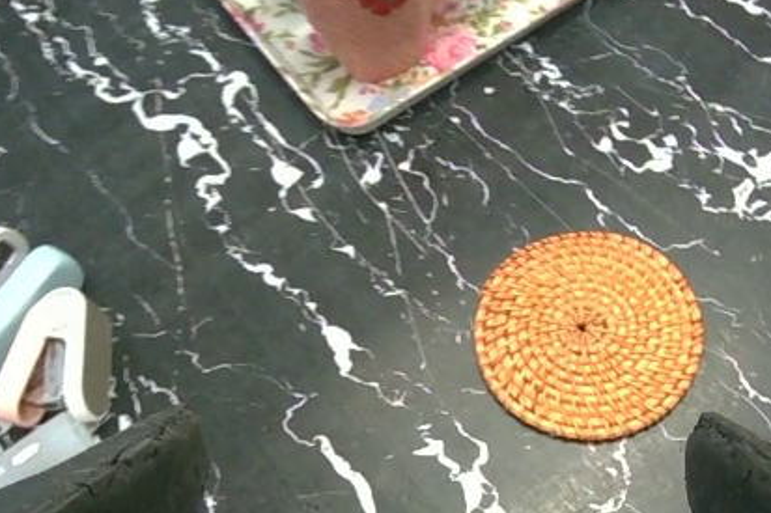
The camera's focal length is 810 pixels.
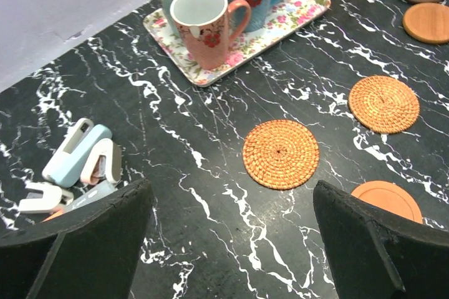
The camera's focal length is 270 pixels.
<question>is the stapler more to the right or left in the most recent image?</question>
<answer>left</answer>
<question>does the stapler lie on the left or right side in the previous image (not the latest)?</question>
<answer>left</answer>
